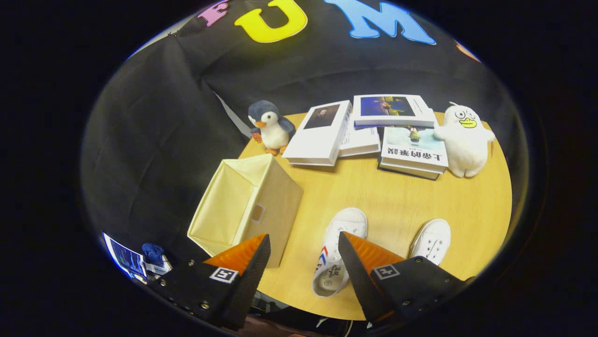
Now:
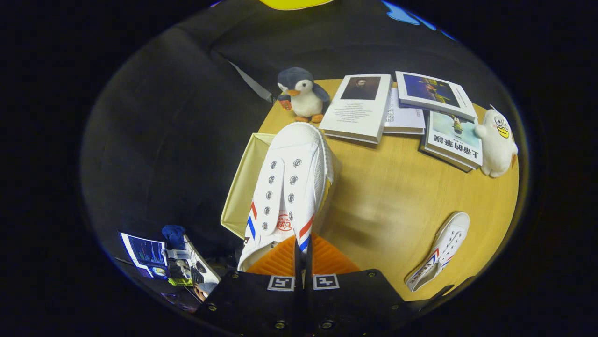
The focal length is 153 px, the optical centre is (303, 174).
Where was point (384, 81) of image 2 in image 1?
[342, 107]
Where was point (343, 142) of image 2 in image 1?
[304, 169]
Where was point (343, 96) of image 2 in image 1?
[306, 126]
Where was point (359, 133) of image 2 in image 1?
[315, 157]
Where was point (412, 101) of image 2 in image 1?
[366, 120]
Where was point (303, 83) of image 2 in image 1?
[268, 115]
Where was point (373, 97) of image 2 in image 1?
[330, 123]
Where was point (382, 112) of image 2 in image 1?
[336, 134]
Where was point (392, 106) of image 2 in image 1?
[348, 130]
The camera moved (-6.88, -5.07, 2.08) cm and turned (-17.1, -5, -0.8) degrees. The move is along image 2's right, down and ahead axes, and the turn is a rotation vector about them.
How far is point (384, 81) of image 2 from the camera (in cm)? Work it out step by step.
Same point in image 1: (342, 107)
Lens distortion: too large to triangulate
Depth by eye ≈ 33.0 cm
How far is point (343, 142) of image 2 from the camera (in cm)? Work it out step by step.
Same point in image 1: (304, 169)
Lens distortion: too large to triangulate
Depth by eye ≈ 43.5 cm
